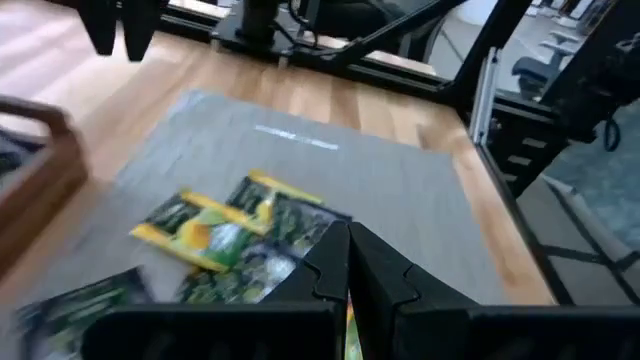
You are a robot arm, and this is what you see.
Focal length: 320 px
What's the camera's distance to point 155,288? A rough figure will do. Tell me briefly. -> The depth of point 155,288 is 22 centimeters.
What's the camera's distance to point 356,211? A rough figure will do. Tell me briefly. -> The depth of point 356,211 is 33 centimeters.
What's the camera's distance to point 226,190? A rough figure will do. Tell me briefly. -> The depth of point 226,190 is 31 centimeters.
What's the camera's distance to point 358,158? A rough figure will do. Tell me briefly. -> The depth of point 358,158 is 40 centimeters.
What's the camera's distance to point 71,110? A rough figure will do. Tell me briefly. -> The depth of point 71,110 is 33 centimeters.
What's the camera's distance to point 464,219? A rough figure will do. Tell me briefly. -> The depth of point 464,219 is 36 centimeters.
